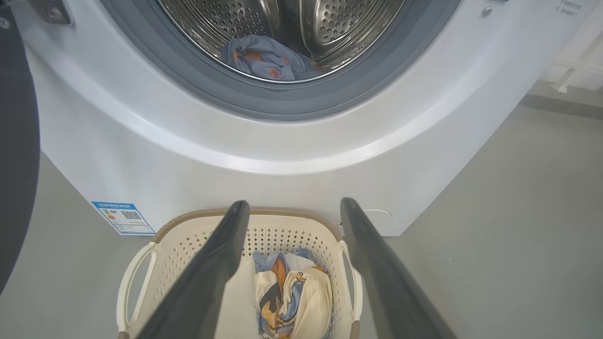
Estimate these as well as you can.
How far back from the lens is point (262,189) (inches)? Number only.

14

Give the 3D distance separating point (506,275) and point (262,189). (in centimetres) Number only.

57

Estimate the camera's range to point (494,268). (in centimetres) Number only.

50

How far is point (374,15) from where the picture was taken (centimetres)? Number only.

49

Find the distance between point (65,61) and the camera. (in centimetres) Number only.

21

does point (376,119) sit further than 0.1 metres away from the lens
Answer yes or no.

Yes

